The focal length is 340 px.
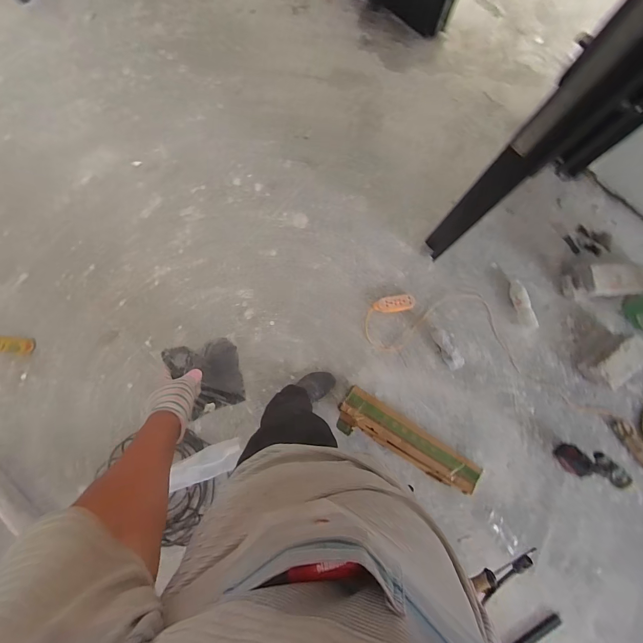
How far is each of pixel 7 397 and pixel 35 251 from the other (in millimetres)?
626

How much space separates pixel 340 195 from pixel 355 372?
2.588 feet

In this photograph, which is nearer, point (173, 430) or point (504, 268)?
point (173, 430)

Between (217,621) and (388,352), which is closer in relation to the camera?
(217,621)

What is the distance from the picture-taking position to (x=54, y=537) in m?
0.229

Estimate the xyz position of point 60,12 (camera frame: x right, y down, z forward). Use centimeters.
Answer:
(-125.9, -149.3, 164.9)

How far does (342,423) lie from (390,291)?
0.585 m

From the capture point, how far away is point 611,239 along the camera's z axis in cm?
156.8

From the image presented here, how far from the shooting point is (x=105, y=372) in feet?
4.680

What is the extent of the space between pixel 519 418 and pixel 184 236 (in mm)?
1657

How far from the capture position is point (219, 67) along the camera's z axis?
1.649m

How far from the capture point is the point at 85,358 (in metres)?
1.431

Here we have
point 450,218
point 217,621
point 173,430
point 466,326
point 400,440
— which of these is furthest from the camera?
point 466,326

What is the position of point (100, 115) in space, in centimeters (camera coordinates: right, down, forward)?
(-101.6, -94.6, 157.2)

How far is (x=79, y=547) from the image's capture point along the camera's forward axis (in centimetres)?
23.3

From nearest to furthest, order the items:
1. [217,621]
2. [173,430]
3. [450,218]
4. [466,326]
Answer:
1. [217,621]
2. [173,430]
3. [450,218]
4. [466,326]

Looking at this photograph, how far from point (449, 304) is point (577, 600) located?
128.6 centimetres

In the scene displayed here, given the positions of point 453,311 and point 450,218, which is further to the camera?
point 453,311

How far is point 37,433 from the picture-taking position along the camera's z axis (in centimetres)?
137.8

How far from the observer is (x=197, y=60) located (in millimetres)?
1644

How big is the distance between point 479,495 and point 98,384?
1.631m

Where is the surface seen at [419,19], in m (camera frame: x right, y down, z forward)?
(0.460, -1.419, 1.604)

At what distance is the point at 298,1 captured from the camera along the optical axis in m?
1.706
